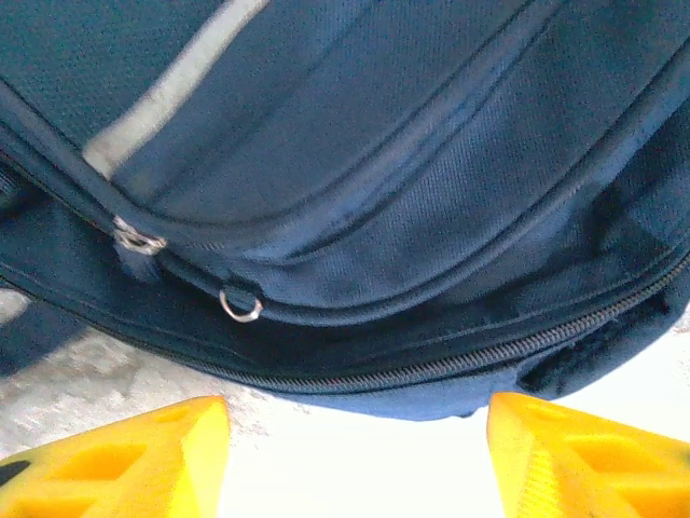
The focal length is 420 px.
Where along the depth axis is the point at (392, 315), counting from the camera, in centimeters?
roughly 13.5 centimeters
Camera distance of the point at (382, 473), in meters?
roughly 0.195 meters
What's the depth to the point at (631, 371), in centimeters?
roughly 21.0 centimeters
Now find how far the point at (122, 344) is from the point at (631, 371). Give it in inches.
roughly 9.8 inches
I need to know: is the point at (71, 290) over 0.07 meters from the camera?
yes
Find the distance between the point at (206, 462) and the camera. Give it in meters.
roughly 0.081 meters
